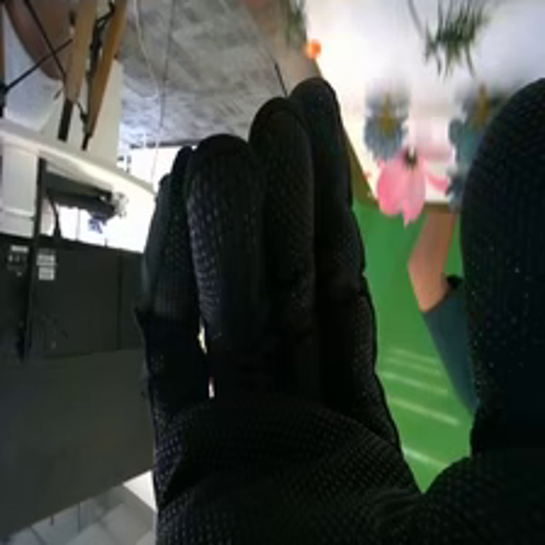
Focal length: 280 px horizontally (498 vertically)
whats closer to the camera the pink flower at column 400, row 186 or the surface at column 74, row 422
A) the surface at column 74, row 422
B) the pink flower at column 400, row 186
B
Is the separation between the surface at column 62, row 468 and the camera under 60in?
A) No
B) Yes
B
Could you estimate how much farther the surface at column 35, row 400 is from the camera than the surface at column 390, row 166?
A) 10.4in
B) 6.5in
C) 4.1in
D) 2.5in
A
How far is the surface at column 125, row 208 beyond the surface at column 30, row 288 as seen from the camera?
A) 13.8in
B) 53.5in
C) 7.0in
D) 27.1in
C
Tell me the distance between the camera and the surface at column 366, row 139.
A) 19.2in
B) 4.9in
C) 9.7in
C
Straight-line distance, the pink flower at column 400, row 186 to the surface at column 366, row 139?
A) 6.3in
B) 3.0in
B
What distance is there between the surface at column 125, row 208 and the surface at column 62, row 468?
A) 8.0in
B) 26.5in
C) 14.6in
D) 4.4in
C
